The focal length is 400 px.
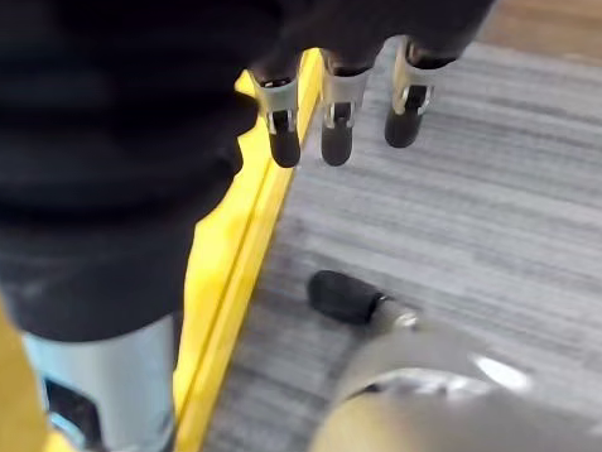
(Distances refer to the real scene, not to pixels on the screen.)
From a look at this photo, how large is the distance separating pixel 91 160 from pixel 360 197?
0.611 m

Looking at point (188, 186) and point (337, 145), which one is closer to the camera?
point (188, 186)

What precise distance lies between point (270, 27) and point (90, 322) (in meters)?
0.055

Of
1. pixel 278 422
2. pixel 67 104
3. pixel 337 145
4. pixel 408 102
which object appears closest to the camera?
pixel 67 104

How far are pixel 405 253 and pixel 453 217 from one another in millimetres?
90

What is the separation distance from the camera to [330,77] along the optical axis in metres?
0.154

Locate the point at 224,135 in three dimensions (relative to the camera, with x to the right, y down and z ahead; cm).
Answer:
(-1.3, -1.5, 6.4)

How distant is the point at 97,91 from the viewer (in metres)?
0.049

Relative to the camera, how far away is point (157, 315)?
0.069m

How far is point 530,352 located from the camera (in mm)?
590

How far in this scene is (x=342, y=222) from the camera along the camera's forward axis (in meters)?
0.641

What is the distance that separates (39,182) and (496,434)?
0.225 m

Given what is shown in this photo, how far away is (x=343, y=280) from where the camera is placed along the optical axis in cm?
58.8

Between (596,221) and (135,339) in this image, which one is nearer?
(135,339)

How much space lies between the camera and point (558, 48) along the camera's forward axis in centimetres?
64.3

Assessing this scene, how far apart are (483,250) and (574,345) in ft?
0.565

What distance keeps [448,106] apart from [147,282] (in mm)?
693

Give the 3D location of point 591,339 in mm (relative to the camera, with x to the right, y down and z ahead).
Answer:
(397, 156, 588)

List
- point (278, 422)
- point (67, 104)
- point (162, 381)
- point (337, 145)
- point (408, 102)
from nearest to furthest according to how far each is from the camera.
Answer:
point (67, 104) < point (162, 381) < point (408, 102) < point (337, 145) < point (278, 422)

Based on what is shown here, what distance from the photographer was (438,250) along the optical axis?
620 millimetres

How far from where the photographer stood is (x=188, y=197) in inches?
2.46

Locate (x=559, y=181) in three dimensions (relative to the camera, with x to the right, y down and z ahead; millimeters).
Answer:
(379, -66, 628)
